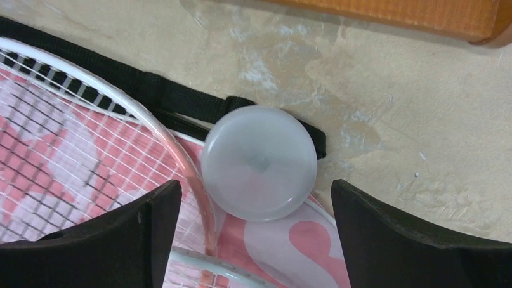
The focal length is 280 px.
lateral correction for the racket @ 82,151:
Left
approach-axis distance from the jaw tips to the racket @ 82,151:
2 centimeters
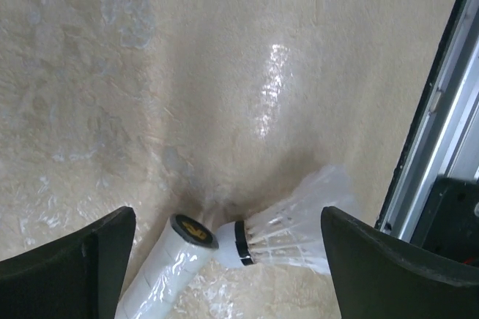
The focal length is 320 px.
lateral correction for the shuttlecock @ 276,238:
Right
